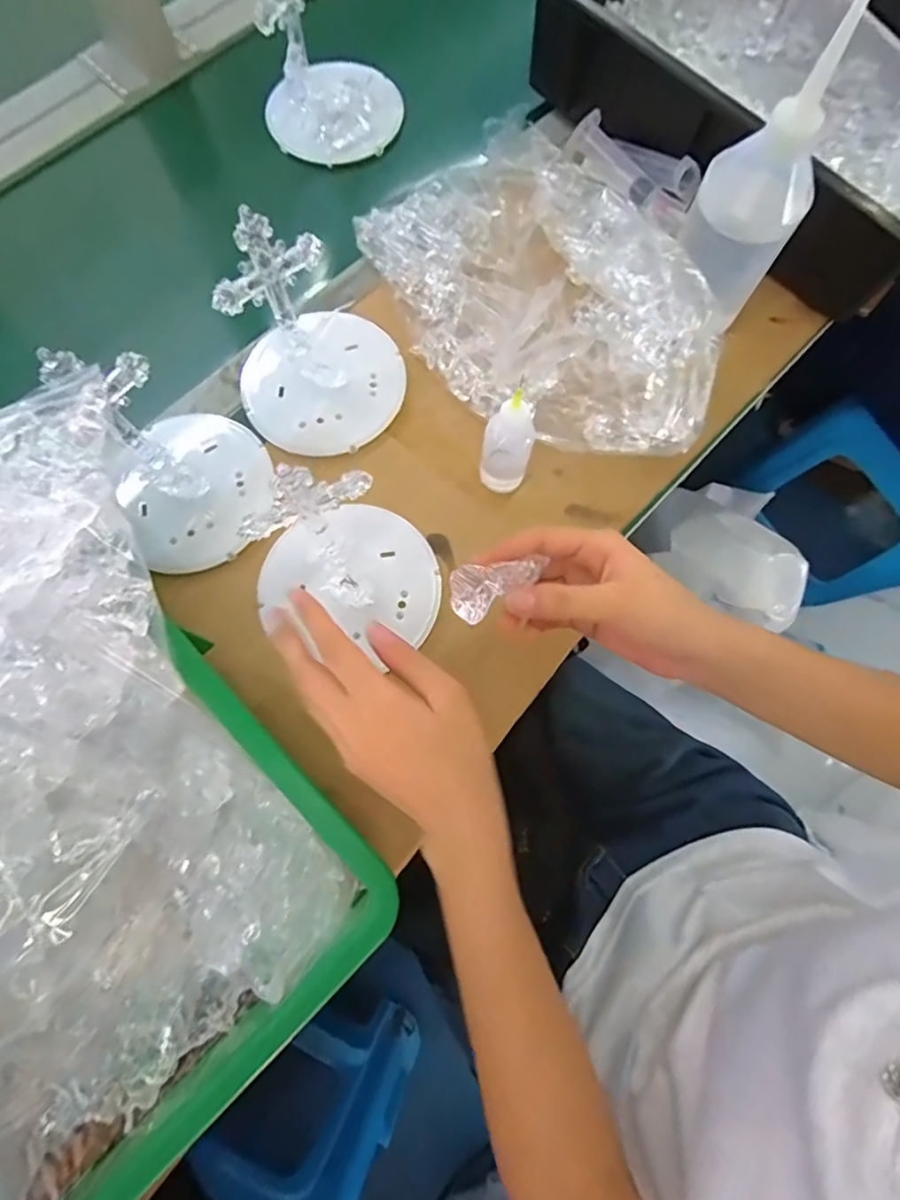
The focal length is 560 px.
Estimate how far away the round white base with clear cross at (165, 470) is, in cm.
37.2
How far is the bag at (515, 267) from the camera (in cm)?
43.3
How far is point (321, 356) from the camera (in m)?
0.341
